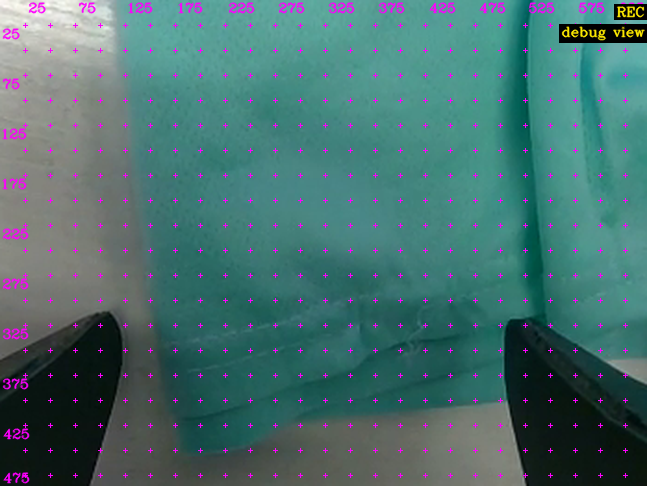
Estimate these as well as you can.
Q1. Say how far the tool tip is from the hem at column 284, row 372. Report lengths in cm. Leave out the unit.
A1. 1.8

